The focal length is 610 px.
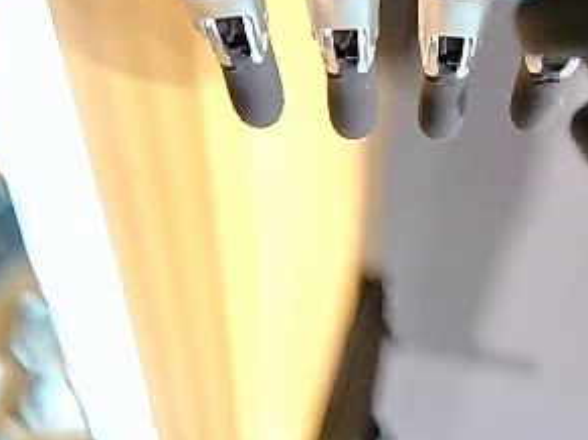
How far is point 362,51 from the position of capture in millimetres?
153

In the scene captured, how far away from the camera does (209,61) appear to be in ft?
0.665

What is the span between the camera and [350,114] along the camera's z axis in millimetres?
175

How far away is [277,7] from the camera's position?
0.264 m

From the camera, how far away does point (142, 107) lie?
8.75 inches

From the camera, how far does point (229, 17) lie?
5.10 inches

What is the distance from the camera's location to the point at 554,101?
128 mm

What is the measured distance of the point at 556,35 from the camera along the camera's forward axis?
6.1cm
